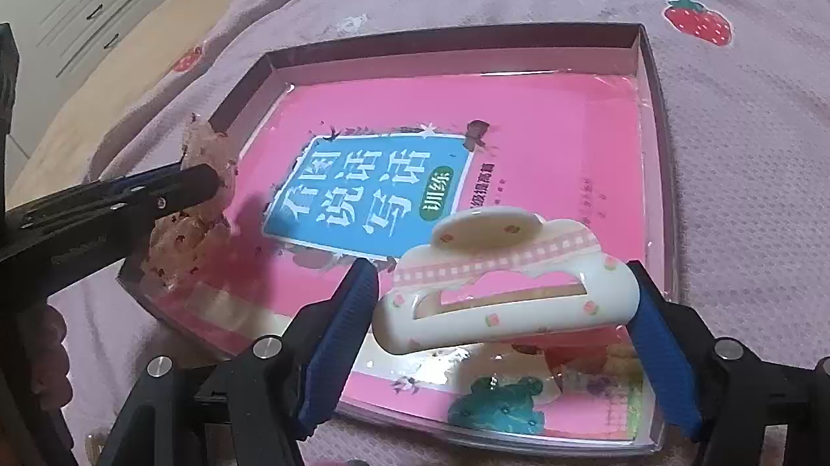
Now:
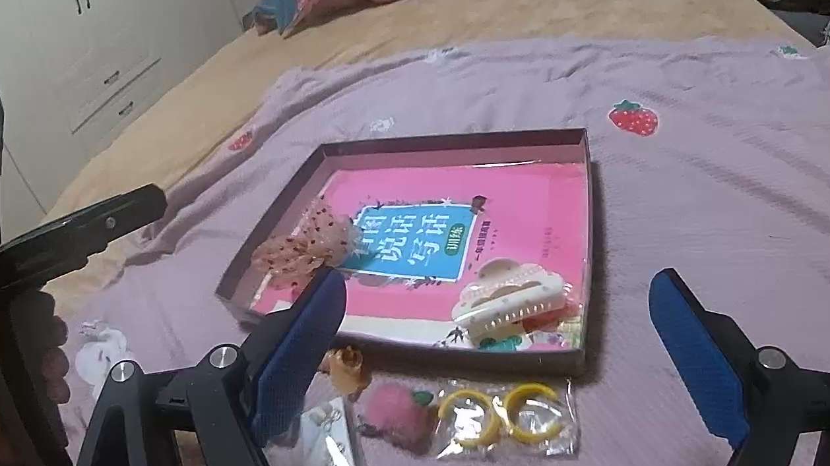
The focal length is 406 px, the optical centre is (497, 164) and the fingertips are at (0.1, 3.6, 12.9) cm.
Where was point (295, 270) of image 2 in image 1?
[206, 237]
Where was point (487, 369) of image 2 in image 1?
[489, 450]
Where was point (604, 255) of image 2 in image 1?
[679, 233]
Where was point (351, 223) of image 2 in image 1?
[293, 163]
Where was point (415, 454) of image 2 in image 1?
out of view
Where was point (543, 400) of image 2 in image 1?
out of view
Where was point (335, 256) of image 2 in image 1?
[261, 214]
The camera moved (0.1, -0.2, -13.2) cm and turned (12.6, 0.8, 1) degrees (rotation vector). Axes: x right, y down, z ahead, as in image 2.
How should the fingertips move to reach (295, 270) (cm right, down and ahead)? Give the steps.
Match in image 1: (206, 237)
Lens distortion: too large to triangulate
Depth ≈ 30.8 cm
Right of the camera ≈ -17.2 cm
Down from the camera ≈ 9.1 cm
From the fingertips = (right, down, depth) − fingertips = (-17.2, 9.1, 30.8) − (0.1, 3.6, 12.9) = (-17.3, 5.5, 17.9) cm
Would the fingertips close on that exact spot? no
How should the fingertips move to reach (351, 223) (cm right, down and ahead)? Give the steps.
Match in image 1: (293, 163)
Lens distortion: too large to triangulate
Depth ≈ 32.4 cm
Right of the camera ≈ -12.3 cm
Down from the camera ≈ 5.0 cm
From the fingertips = (right, down, depth) − fingertips = (-12.3, 5.0, 32.4) − (0.1, 3.6, 12.9) = (-12.4, 1.4, 19.5) cm
Would the fingertips close on that exact spot? no
